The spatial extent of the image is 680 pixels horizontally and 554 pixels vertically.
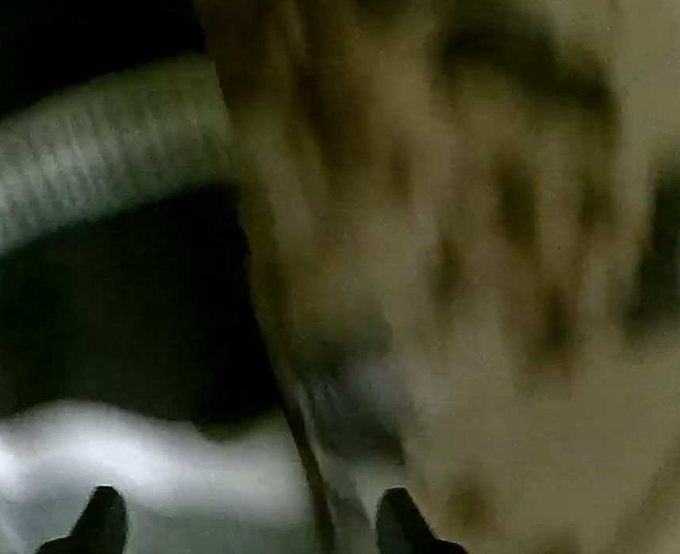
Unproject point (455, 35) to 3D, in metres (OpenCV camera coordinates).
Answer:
(0.034, -0.066, 0.119)

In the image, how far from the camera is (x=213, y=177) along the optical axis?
0.475 feet

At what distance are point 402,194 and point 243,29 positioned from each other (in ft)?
0.230

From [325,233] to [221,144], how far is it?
0.042m

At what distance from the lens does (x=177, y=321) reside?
0.507 feet

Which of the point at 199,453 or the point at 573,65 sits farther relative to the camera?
the point at 199,453

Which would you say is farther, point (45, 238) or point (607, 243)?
point (45, 238)

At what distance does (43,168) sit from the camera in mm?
164

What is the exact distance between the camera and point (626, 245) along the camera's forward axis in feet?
0.367

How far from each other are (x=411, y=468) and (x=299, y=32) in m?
0.134

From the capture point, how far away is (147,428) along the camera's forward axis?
0.166m

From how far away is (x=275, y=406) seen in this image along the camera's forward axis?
0.150 meters

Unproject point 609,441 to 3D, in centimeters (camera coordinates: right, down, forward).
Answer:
(8.0, 4.2, 11.9)

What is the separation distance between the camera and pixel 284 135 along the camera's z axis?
0.452ft

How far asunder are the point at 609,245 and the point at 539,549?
9.4cm

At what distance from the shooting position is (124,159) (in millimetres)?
152
